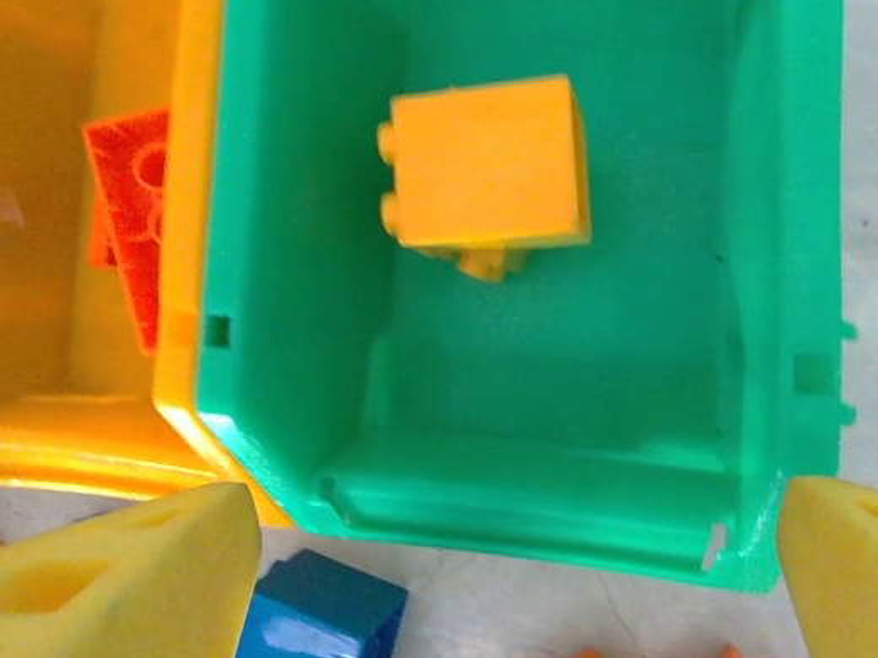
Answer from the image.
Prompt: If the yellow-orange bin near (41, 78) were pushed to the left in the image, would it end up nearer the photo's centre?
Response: No.

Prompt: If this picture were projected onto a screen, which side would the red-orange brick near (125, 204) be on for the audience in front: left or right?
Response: Left.

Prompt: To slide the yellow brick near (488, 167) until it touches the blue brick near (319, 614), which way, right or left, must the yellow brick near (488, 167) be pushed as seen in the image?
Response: Left.

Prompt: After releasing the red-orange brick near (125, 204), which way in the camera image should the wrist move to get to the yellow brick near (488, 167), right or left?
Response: Right.

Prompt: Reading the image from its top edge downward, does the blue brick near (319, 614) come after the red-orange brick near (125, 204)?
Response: Yes.

